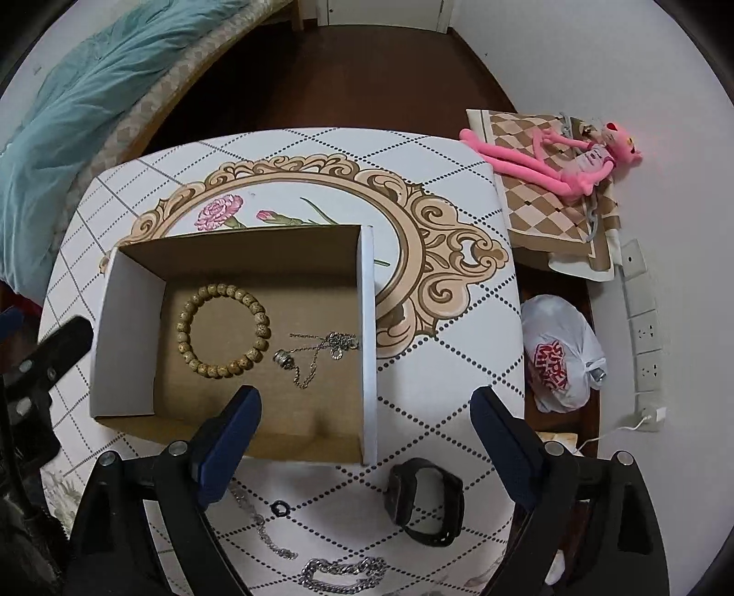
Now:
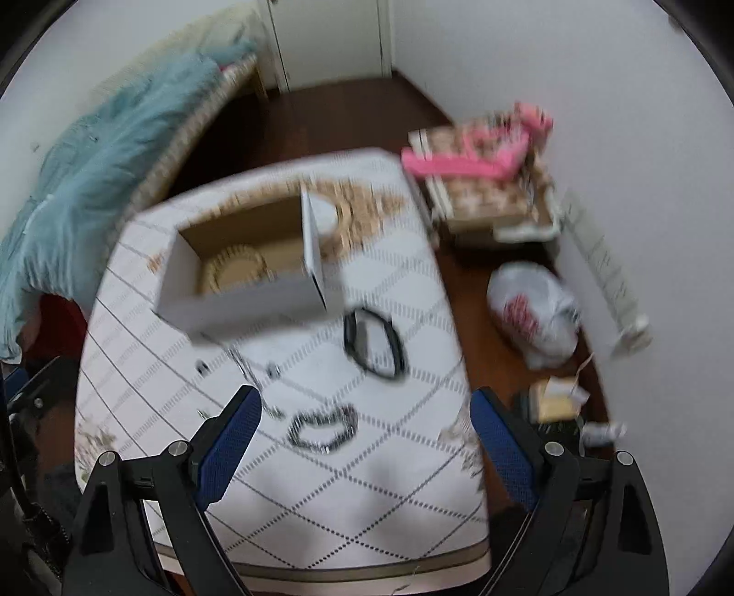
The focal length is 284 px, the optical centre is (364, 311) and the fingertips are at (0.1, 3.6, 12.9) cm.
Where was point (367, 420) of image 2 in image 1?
[396, 570]
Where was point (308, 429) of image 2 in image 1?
[324, 573]
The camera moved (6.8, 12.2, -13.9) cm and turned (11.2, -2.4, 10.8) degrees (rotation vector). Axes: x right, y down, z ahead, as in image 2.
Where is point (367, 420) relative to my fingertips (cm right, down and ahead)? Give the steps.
Match in image 1: (396, 570)
Lens distortion: too large to triangulate
Depth by eye ≈ 24.6 cm
Right of the camera ≈ 0.2 cm
Down from the camera ≈ 10.0 cm
Offset = (right, down, depth) - fingertips = (0.2, 10.0, 24.6) - (0.1, 3.6, 12.9) = (0.1, 6.4, 11.7) cm
Between the fingers? no
